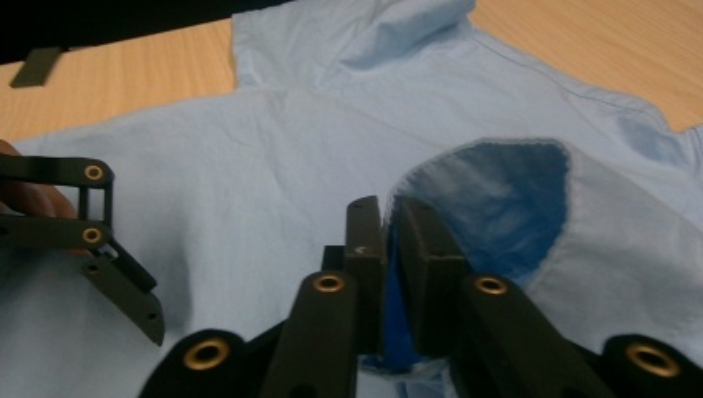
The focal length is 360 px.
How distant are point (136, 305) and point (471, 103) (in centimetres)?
21.0

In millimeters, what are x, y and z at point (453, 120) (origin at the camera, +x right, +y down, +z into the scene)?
(63, -48, 221)

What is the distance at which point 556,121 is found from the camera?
0.218 meters

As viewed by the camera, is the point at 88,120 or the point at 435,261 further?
the point at 88,120

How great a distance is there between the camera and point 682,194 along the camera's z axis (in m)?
0.186

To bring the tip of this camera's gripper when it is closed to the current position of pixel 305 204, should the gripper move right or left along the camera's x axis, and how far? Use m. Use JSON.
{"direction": "left", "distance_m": 0.032}

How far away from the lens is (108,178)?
0.441ft

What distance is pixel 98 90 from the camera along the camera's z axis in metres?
0.249

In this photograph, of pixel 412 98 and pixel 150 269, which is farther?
pixel 412 98

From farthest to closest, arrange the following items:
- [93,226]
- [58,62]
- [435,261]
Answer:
[58,62] → [93,226] → [435,261]

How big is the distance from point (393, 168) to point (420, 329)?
0.436ft

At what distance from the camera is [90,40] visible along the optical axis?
0.300 m

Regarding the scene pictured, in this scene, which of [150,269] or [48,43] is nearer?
[150,269]

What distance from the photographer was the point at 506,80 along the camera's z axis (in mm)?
242

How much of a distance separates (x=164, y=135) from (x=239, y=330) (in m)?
0.129

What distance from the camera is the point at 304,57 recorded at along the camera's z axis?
0.257 m

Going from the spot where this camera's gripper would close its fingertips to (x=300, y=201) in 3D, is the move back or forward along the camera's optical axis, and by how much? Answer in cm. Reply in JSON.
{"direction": "forward", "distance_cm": 7.6}

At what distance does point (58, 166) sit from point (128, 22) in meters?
0.240

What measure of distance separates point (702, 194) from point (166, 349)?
26.8 cm

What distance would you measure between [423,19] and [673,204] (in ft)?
0.596

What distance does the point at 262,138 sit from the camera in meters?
0.215

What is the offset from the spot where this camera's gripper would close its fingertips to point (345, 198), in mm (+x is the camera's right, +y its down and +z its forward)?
(-12, -7, 77)

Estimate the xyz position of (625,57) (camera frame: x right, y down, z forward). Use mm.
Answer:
(196, -101, 255)

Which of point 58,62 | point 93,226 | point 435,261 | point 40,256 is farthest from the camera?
point 58,62

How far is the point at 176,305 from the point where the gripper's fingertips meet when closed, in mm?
106

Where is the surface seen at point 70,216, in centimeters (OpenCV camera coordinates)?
(-12.5, 0.8, 15.9)

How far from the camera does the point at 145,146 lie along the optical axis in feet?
0.691
